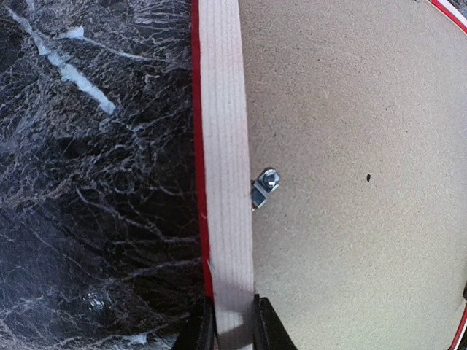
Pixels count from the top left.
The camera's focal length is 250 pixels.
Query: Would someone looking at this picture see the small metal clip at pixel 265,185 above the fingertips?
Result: Yep.
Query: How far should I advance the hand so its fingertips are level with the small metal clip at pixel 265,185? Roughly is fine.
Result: 2 centimeters forward.
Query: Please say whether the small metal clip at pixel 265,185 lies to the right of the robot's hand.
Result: yep
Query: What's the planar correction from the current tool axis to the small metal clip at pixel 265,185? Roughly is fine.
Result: 1 centimeter right; 5 centimeters up.
